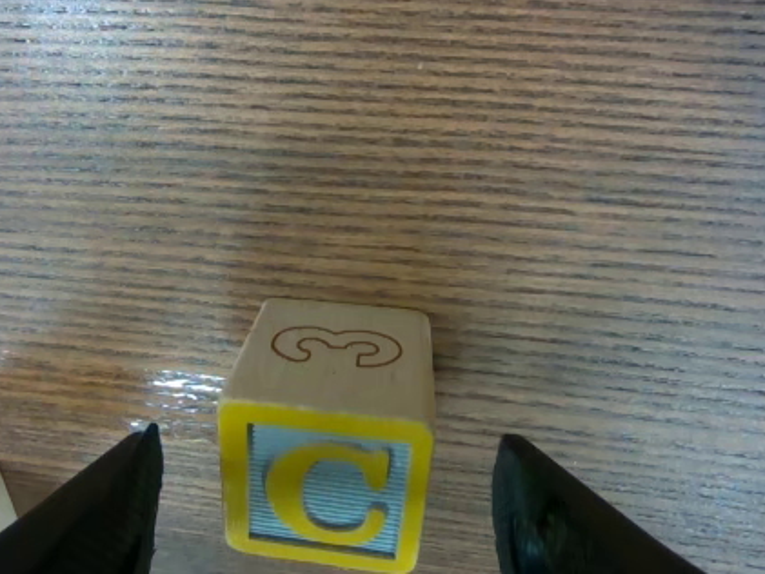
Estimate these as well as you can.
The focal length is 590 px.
(1) Before grasping the wooden cube at pixel 326,402, what lateral and vertical alignment move is needed, in millimetres? Reply in plain English.
Solution: Shift 0 millimetres to the right and 18 millimetres up.
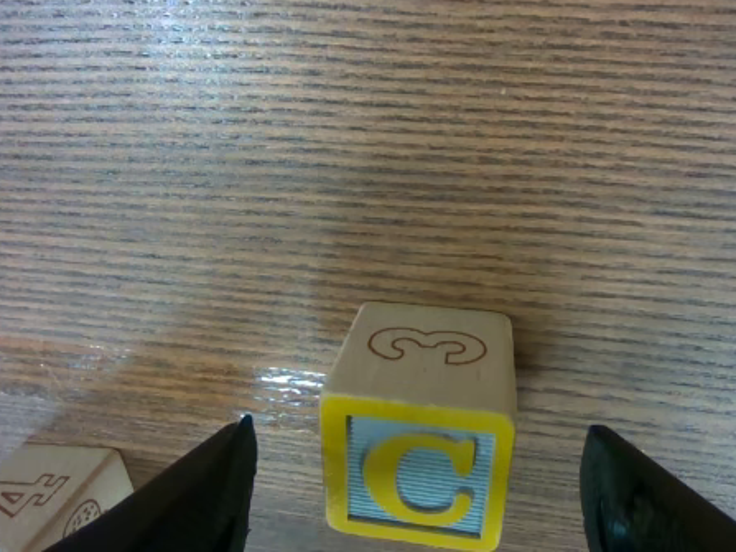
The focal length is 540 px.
(2) Before grasping the wooden cube at pixel 417,396, what lateral and vertical alignment move is needed, in millimetres? Reply in plain English.
Solution: Shift 0 millimetres to the right and 18 millimetres up.
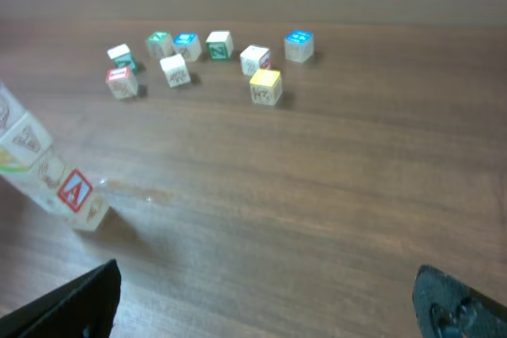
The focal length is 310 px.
(3) Before grasping the wooden cube at pixel 265,84, what lateral and vertical alignment move is needed, in millimetres? Reply in plain English.
Solution: Shift 5 millimetres to the left and 11 millimetres up.
